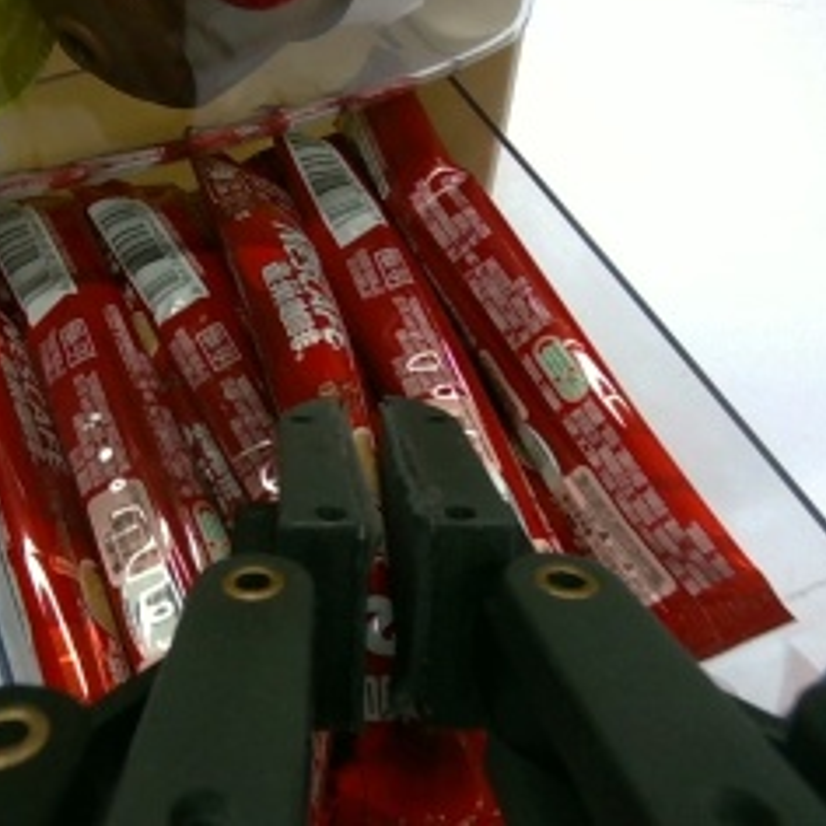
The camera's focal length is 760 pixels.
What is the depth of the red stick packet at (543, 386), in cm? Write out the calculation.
Real size ≈ 1.9 cm
Opposite edges: (507, 412), (593, 351)
Size in pixels = √((593 − 507)² + (412 − 351)²) = 105 px
Distance = focal length × real size ÷ size in pixels = 760 × 1.9 ÷ 105 = 13.8 cm
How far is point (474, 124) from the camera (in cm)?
16.2
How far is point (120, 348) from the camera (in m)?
0.15
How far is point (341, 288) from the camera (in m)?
0.16
